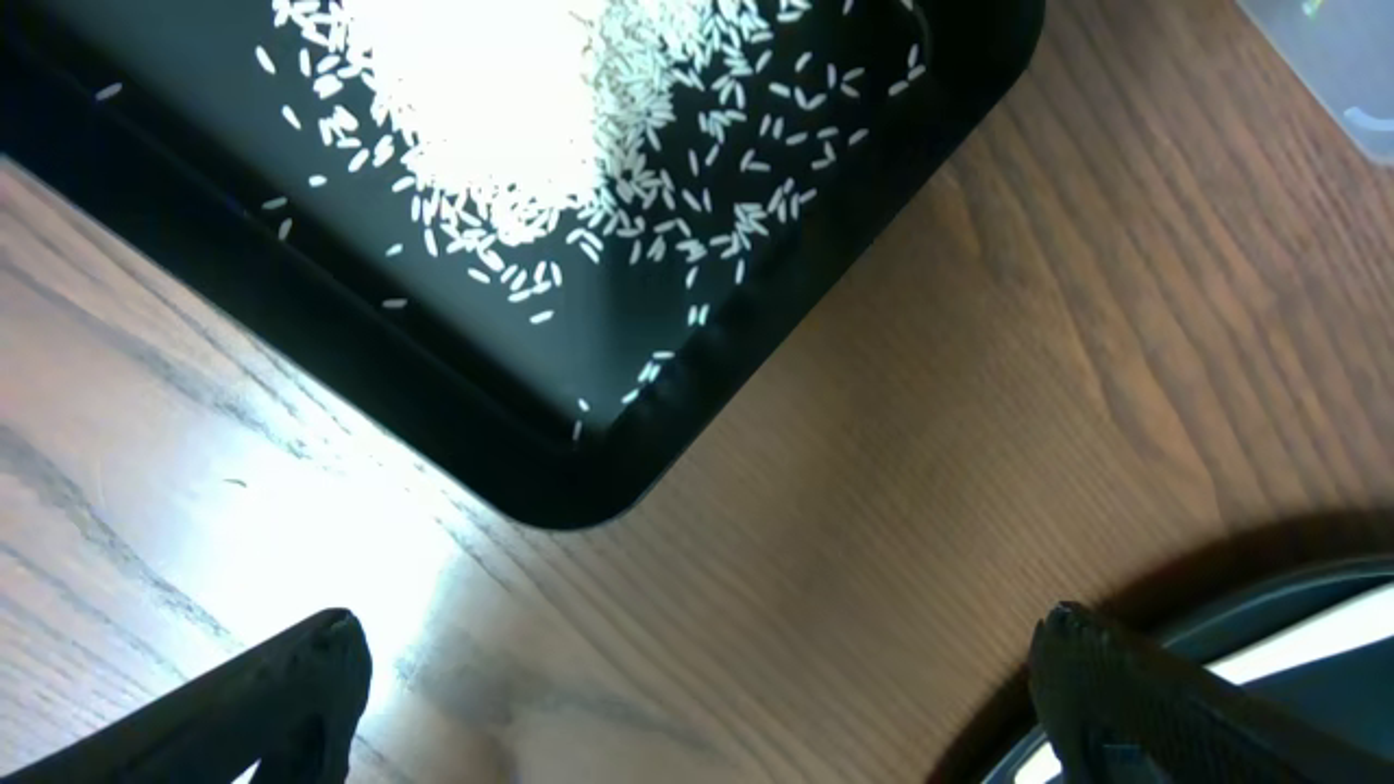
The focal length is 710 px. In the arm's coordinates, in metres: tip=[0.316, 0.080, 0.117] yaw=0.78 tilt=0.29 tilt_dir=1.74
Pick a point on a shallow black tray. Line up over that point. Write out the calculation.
Shallow black tray: at (591, 480)
Spot straight below the gripper: (634, 429)
Offset right in the image ≈ -0.013 m
Offset up in the image ≈ -0.014 m
Image right, in the arm's axes = (cos(yaw), sin(yaw)) = (cos(0.78), sin(0.78)) = (0.711, 0.703)
Image up, in the arm's axes = (-sin(yaw), cos(yaw)) = (-0.703, 0.711)
Move = offset right × image right + offset up × image up = -0.013 × (0.711, 0.703) + (-0.014) × (-0.703, 0.711) = (0.001, -0.019) m
Target = tip + move = (0.316, 0.080) + (0.001, -0.019) = (0.317, 0.061) m
Length of the move = √(0.001² + (-0.019)²) = 0.019 m
Lined up to begin with (within 0.02 m)? 0.019 < 0.02, so yes
